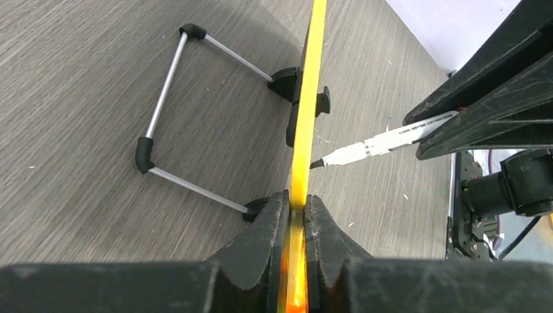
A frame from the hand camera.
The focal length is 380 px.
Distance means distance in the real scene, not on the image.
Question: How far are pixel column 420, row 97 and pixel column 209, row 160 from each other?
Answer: 432 millimeters

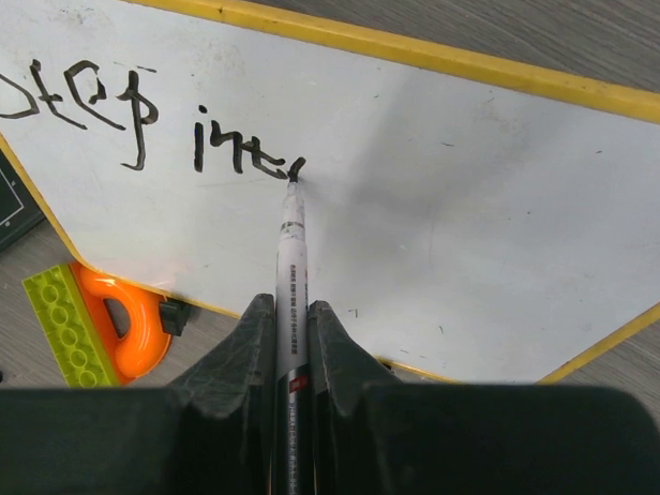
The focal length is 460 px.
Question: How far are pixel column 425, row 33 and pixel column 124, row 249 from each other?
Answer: 229 millimeters

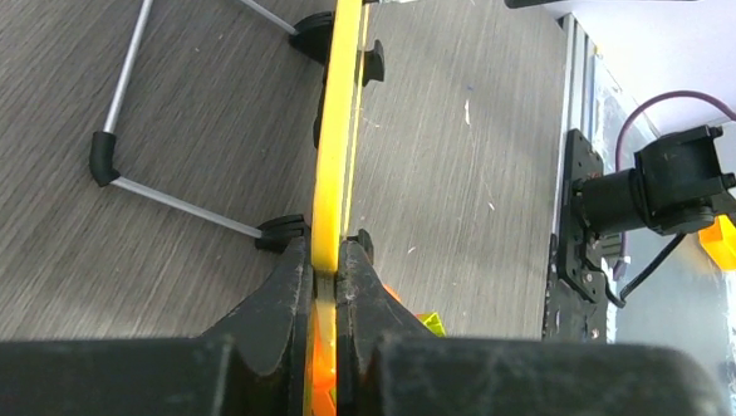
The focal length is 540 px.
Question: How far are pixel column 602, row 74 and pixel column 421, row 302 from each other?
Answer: 550 millimeters

